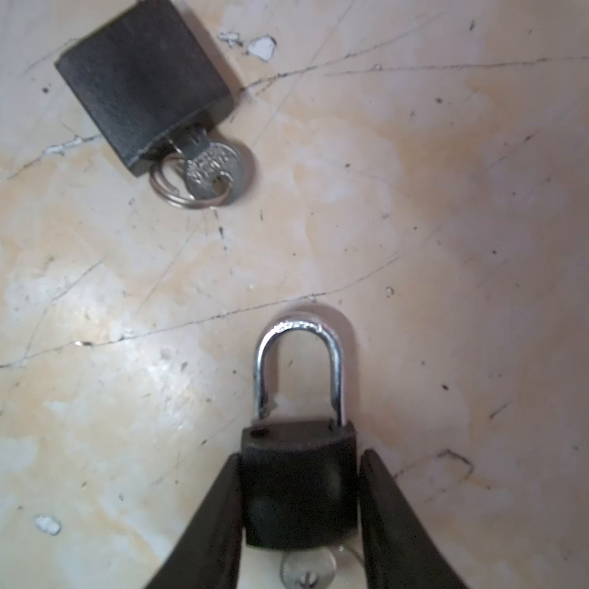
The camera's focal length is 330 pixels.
Seen by the camera, which item is not farther right, the open black metal padlock @ <149, 81> or the small black padlock @ <299, 490>?
Answer:
the open black metal padlock
If the image were wrongly displayed as its mirror image, which way would one look from the small black padlock @ <299, 490> to find the open black metal padlock @ <149, 81>, right or left?
Answer:
right
Rotate this image 180 degrees: would the small black padlock @ <299, 490> then appear lower than the open black metal padlock @ <149, 81>?
Answer:
no
